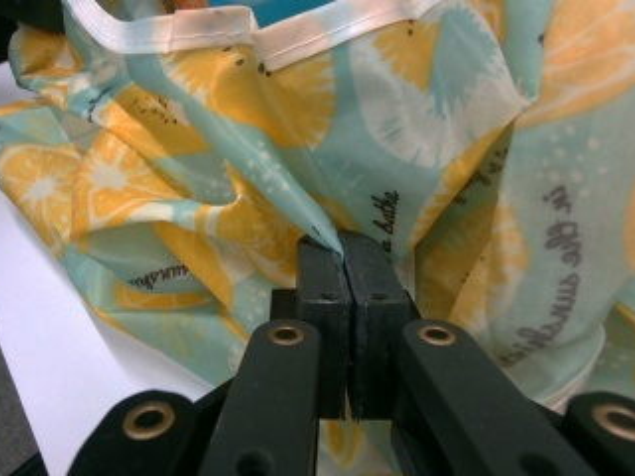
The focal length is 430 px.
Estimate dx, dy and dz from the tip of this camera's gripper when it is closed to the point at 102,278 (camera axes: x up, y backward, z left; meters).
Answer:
(-0.007, -0.025, 0.074)

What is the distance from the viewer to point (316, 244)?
0.102 m

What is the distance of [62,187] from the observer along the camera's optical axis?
161 mm

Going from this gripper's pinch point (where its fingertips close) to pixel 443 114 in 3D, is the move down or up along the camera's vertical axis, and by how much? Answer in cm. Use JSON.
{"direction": "up", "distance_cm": 3.0}

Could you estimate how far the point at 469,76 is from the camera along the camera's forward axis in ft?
0.259

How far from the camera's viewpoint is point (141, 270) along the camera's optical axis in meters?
0.130

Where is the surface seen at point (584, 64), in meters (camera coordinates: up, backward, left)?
(0.028, -0.072, -0.043)

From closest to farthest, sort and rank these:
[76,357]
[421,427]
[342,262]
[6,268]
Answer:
[421,427]
[342,262]
[76,357]
[6,268]

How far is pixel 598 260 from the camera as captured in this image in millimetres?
79

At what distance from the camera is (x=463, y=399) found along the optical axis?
0.056 meters

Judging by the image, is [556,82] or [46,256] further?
[46,256]

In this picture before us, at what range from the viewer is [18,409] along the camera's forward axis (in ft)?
2.734

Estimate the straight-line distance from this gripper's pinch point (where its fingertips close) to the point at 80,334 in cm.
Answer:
9.8

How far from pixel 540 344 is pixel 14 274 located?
0.182 metres

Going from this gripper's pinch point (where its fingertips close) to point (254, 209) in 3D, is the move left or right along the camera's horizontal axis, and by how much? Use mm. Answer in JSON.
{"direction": "left", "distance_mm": 18}

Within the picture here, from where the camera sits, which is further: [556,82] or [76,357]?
[76,357]

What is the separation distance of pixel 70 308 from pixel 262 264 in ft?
0.290

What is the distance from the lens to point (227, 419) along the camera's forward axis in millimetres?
53

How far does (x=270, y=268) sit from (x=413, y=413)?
2.22 inches

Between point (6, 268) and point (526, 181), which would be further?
point (6, 268)

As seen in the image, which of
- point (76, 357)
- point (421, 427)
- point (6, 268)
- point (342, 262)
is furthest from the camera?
point (6, 268)

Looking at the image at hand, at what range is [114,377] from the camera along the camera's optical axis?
13.8cm

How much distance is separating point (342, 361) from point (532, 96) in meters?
0.057

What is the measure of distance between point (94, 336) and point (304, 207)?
0.100 metres

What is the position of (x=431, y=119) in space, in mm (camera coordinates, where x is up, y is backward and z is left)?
(23, -84, -22)

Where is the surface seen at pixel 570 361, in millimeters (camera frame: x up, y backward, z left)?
(-24, -85, -49)
